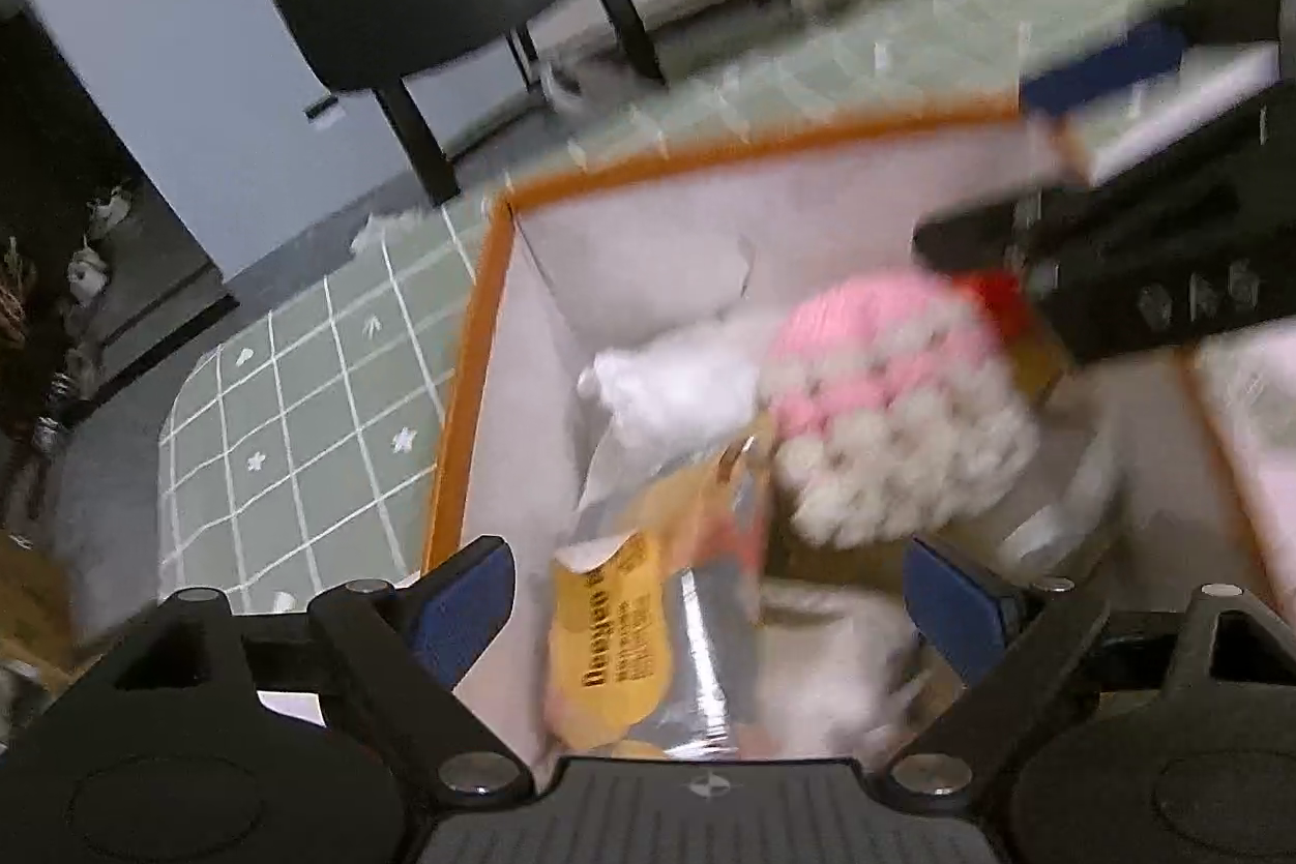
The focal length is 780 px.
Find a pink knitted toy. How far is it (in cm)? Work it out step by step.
Pixel: (908, 426)
Edge pixels: (781, 441), (1006, 364)
Size in the image = sqrt((1006 - 781)^2 + (441 - 364)^2) = 238 px
Real size: about 7.8 cm
Distance from the camera = focal length * real size / size in the image = 780 * 7.8 / 238 = 25.6 cm
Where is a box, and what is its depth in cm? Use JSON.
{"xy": [620, 254], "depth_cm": 32.7}
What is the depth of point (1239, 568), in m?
0.154
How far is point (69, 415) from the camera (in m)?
1.652
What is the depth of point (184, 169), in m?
1.474
